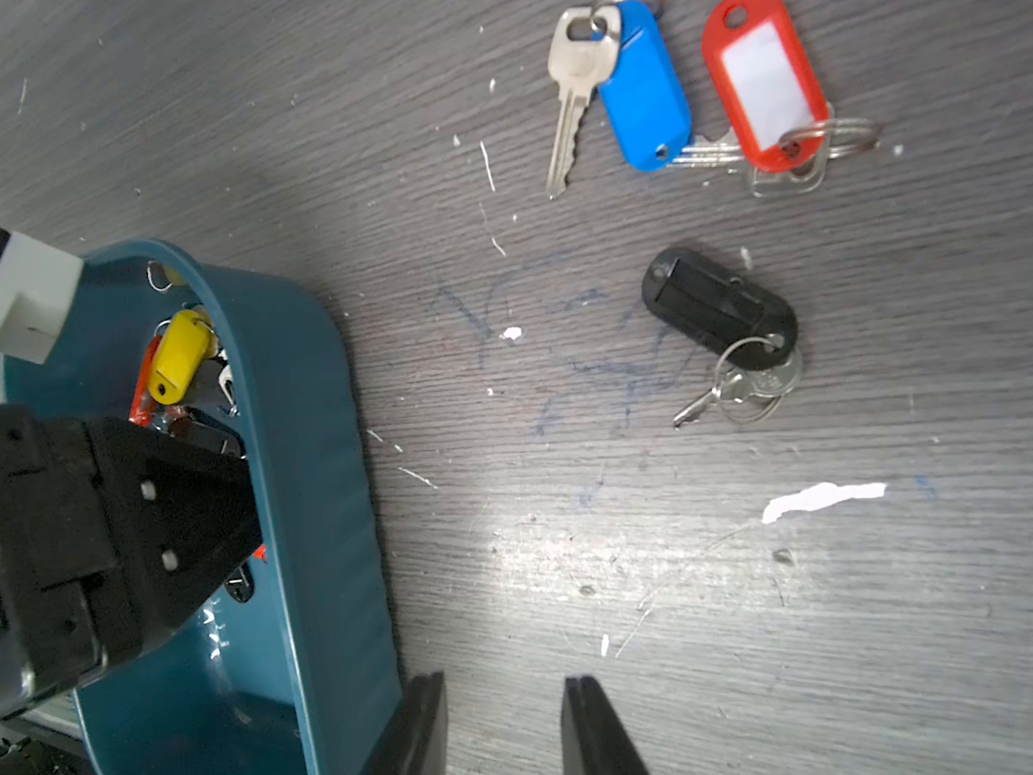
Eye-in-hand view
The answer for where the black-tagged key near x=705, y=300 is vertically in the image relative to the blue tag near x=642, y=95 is down.
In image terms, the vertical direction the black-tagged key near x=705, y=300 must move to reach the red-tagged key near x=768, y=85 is up.
